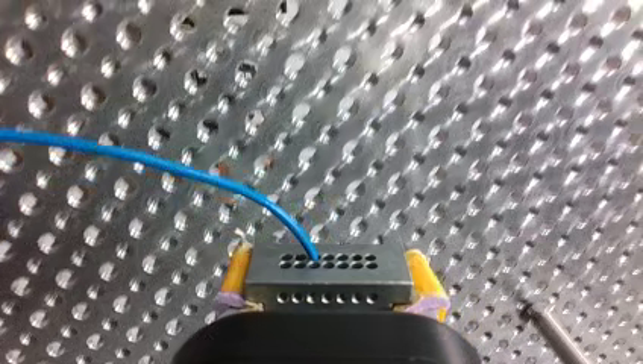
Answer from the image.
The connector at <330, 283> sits 10.9 centimeters from the camera.
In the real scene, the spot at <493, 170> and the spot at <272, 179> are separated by 10.6 centimeters, point to point.
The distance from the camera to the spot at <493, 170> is 22.0 centimeters.
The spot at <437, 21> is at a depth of 18.5 centimeters.
